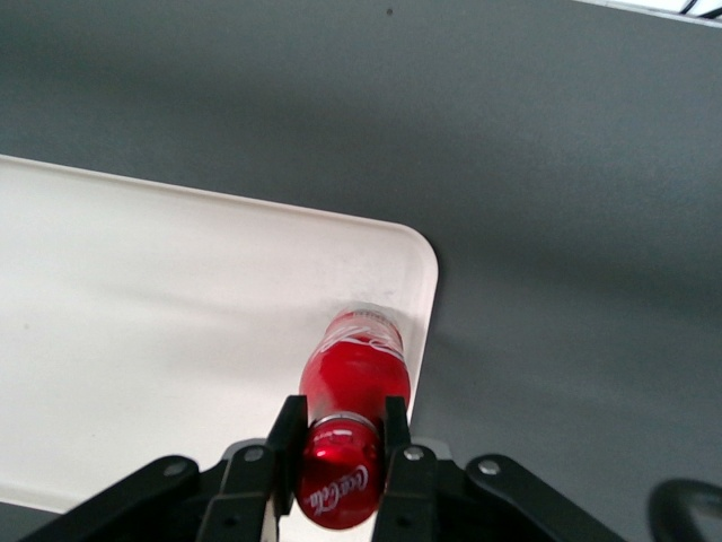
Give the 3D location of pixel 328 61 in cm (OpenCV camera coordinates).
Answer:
(-2.7, -15.3, 31.5)

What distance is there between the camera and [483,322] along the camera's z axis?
12.67 inches

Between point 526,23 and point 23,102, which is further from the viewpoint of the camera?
point 23,102

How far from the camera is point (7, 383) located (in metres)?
0.342

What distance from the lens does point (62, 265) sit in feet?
1.093

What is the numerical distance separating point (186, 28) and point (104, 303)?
21.6 centimetres

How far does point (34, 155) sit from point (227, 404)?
24.1 centimetres

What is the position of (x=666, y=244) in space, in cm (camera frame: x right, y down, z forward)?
(21.7, -2.0, 31.2)

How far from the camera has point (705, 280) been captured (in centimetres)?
31.2

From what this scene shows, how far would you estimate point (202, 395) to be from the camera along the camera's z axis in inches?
13.17

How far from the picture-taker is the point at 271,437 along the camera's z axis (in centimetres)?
12.1

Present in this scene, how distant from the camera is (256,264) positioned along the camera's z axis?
326mm

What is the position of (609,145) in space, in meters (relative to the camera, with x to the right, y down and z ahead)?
(0.175, -0.091, 0.309)

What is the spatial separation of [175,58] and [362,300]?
0.227m

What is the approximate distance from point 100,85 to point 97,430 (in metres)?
0.267

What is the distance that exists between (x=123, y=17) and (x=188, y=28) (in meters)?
0.050

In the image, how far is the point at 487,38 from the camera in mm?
308

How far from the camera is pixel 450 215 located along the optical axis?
31.8 centimetres

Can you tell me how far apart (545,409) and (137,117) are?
0.376 meters
